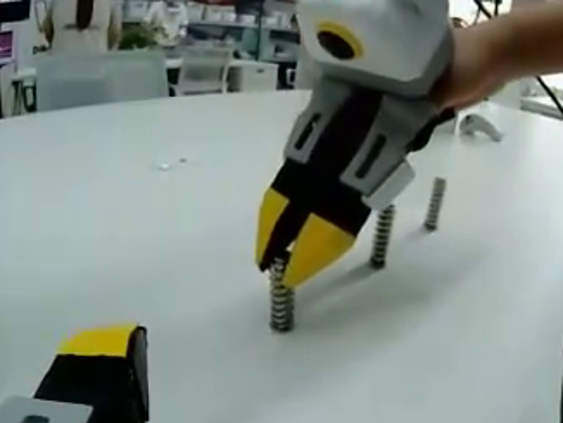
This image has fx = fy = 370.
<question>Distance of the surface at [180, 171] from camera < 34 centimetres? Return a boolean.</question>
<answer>False</answer>
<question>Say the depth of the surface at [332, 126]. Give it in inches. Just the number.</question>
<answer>8.4</answer>
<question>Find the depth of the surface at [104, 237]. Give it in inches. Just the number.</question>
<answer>13.0</answer>
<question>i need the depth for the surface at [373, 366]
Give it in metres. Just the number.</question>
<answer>0.206</answer>
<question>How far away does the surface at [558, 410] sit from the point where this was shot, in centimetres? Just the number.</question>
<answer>14.7</answer>
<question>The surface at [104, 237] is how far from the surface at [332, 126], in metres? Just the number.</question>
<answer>0.251</answer>
